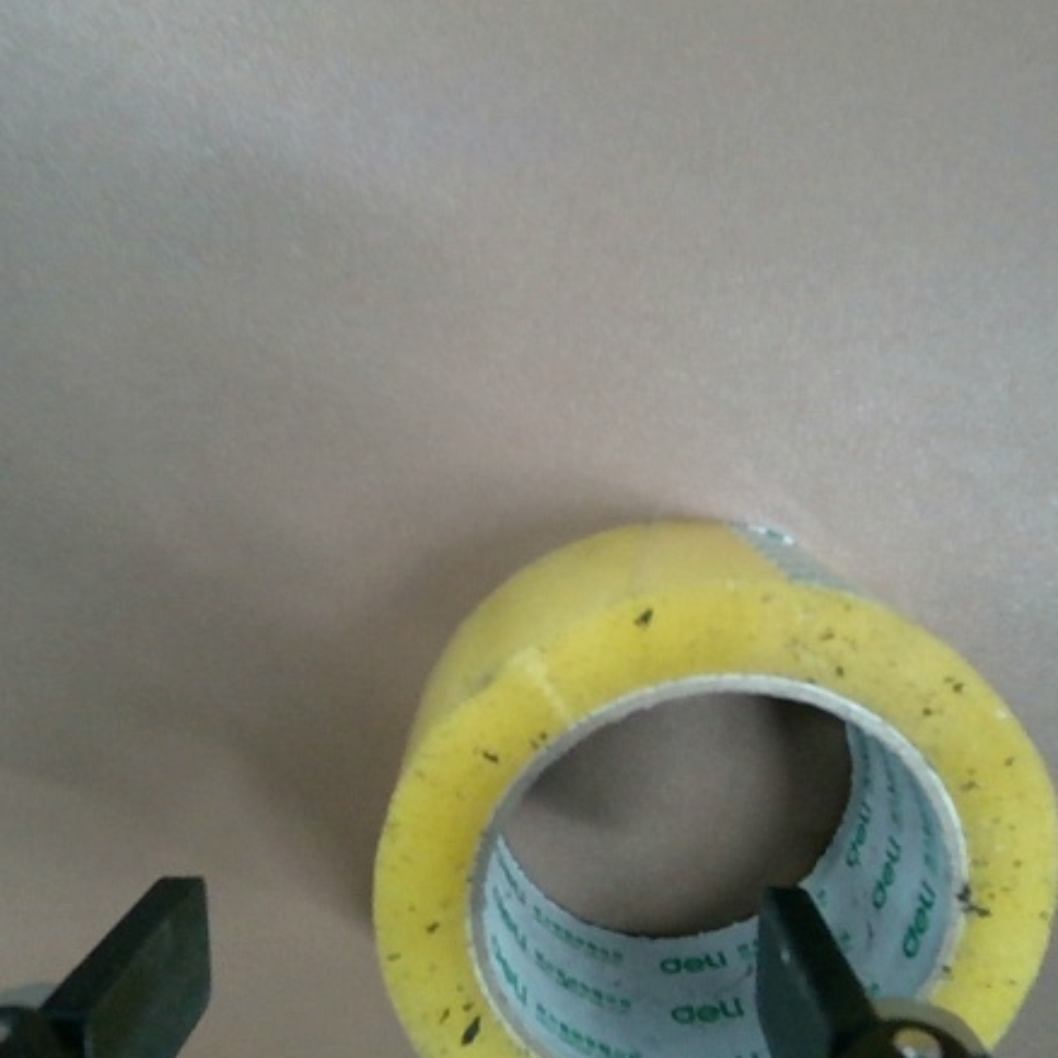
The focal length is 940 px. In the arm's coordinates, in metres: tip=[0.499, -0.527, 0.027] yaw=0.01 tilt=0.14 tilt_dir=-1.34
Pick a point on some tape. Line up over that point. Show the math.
Tape: at (576, 1032)
Spot straight below the gripper: (485, 936)
Gap right in the image ≈ 0.016 m
Gap up in the image ≈ -0.019 m
Image right, in the arm's axes = (cos(yaw), sin(yaw)) = (cos(0.01), sin(0.01)) = (1.000, 0.010)
Image up, in the arm's axes = (-sin(yaw), cos(yaw)) = (-0.010, 1.000)
Move = gap right × image right + gap up × image up = 0.016 × (1.000, 0.010) + (-0.019) × (-0.010, 1.000) = (0.016, -0.019) m
Target = tip + move = (0.499, -0.527) + (0.016, -0.019) = (0.515, -0.546) m
Length of the move = √(0.016² + (-0.019)²) = 0.025 m
Lined up already (within 0.02 m)? 0.025 ≥ 0.02, so no
